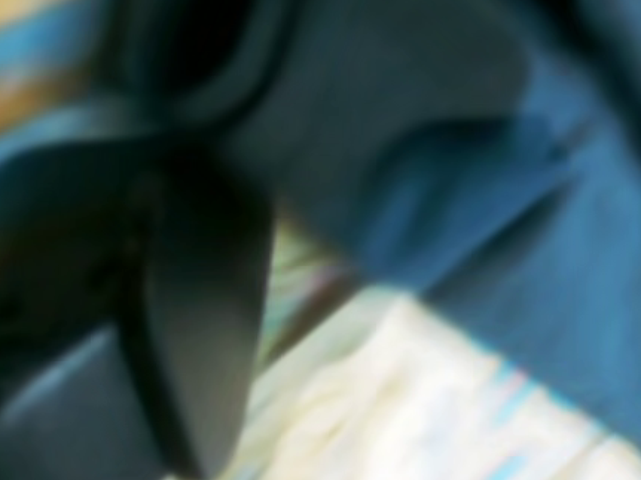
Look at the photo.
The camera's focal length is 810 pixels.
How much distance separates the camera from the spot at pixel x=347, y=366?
13.4 centimeters

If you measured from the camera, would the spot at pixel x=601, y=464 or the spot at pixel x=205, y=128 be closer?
the spot at pixel x=205, y=128

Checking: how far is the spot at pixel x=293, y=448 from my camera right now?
13.2 centimeters

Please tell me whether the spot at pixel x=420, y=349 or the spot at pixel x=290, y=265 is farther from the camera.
the spot at pixel x=420, y=349

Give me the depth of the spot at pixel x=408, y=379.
14.4 centimeters

